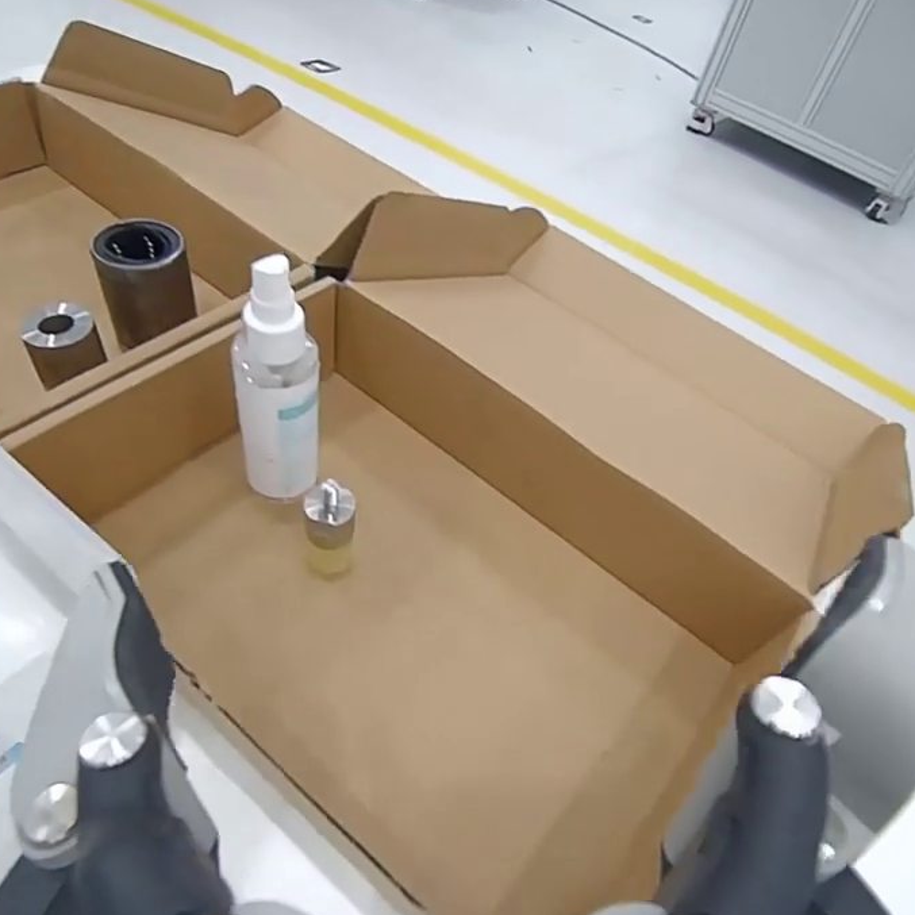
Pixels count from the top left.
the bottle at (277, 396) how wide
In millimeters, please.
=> 39 millimeters
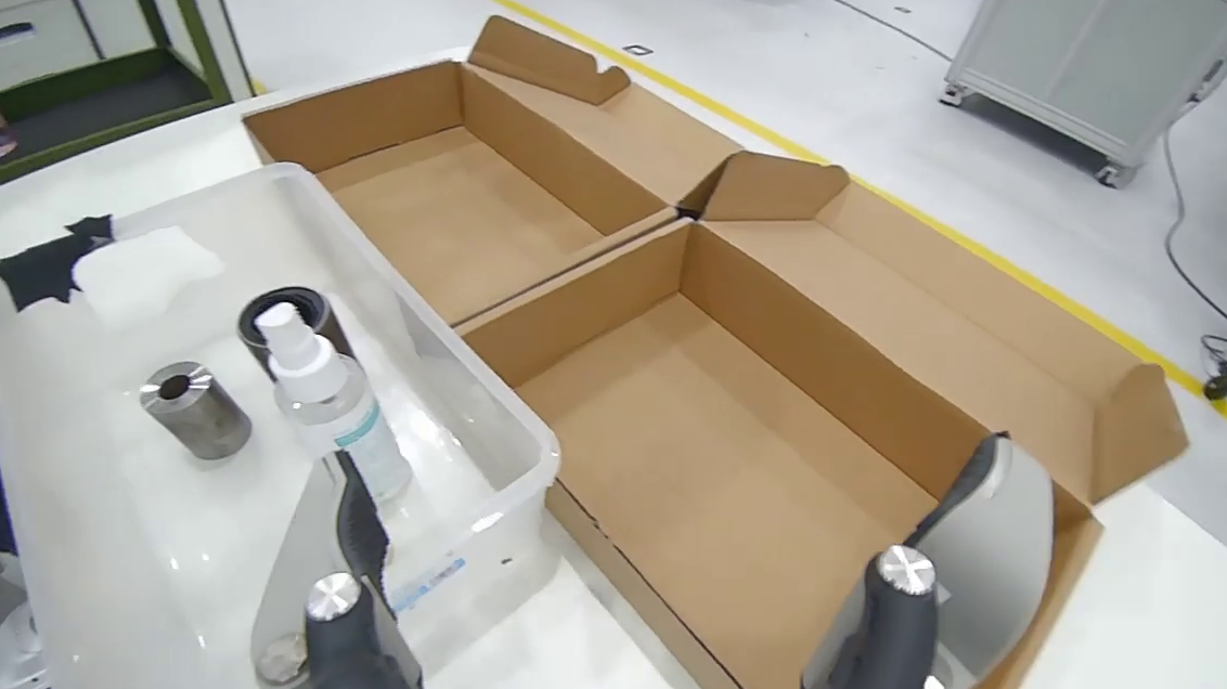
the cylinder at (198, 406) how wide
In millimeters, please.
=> 37 millimeters
